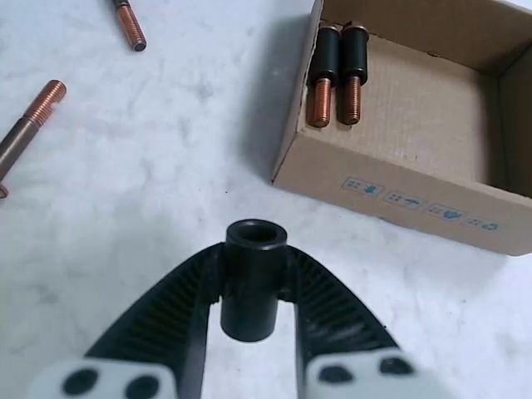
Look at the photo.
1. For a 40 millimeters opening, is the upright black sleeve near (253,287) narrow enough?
Yes
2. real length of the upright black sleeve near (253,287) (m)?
0.042 meters
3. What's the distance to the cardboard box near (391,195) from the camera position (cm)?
18.9 centimeters
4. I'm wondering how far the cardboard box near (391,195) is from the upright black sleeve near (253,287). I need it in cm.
10.0 centimeters
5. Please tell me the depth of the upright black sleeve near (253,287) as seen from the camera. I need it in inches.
4.7 inches
